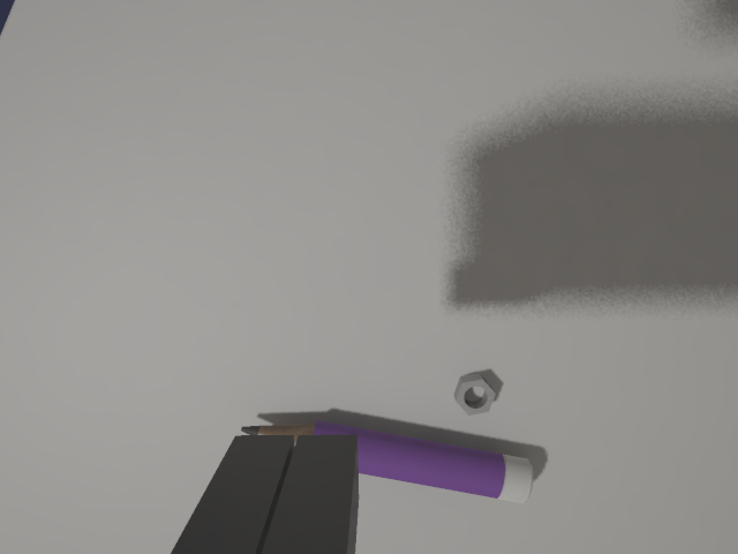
Operator: In this picture, how far from the camera is the nut at 479,404?
A: 429 millimetres
B: 211 millimetres
Robot: B: 211 millimetres
Operator: the marker at 424,461 further than 90 millimetres from cam
A: Yes
B: No
Robot: A: Yes
Operator: Is the camera more than 300 millimetres away from the point at 185,294?
A: Yes
B: No
Robot: B: No
Operator: Quick sanity check: the point at 694,139 more than 300 millimetres out from the camera?
A: Yes
B: No
Robot: B: No
Operator: Tell me the distance from the viewpoint to the point at 609,268.
A: 205 millimetres
B: 428 millimetres
Robot: A: 205 millimetres
Operator: For the log: distance between the nut at 479,404 and the marker at 424,461?
Robot: 29 millimetres
Operator: From the point at 272,81, how far is the point at 694,139?
A: 148 millimetres
B: 100 millimetres
Robot: A: 148 millimetres
